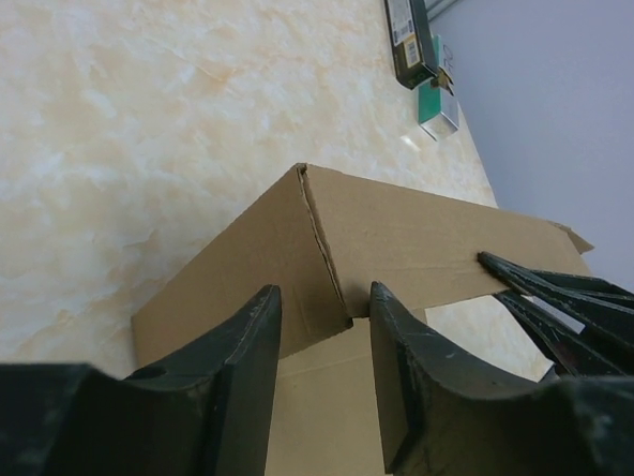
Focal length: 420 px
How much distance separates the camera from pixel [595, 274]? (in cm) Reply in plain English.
In camera coordinates, pixel [595, 274] has a depth of 70.6 cm.
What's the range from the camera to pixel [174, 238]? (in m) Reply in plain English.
Pixel [174, 238] has a depth from the camera of 0.307 m.
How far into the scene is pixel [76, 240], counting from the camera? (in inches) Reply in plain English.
The range from the camera to pixel [76, 240] is 10.3 in.
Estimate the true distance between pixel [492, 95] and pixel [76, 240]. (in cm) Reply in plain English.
distance from pixel [492, 95] to pixel [76, 240] is roughly 76.8 cm
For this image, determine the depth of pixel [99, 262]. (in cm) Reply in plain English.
The z-distance from the camera to pixel [99, 262] is 26.7 cm.
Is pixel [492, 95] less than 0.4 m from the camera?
No
